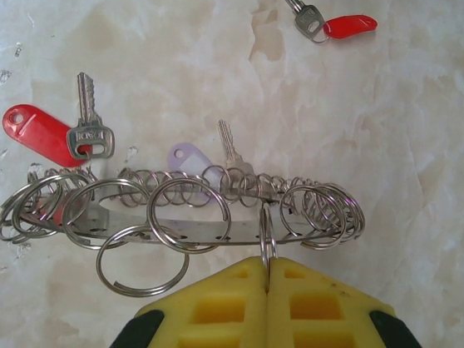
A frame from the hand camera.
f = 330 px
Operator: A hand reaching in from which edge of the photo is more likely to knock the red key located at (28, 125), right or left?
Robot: left
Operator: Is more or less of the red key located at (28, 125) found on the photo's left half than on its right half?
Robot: more
